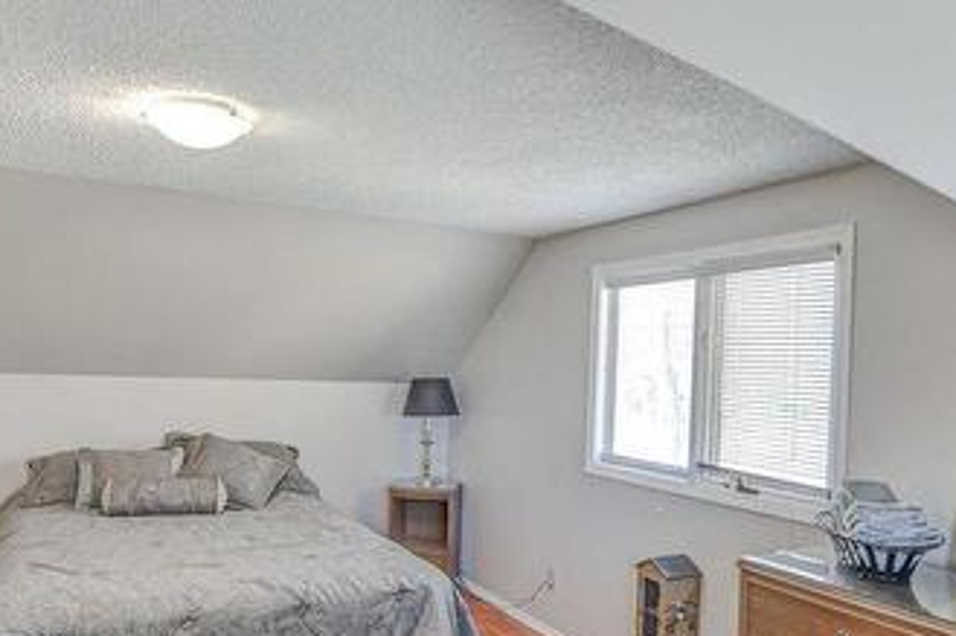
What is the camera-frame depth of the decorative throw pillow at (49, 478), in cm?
387.5
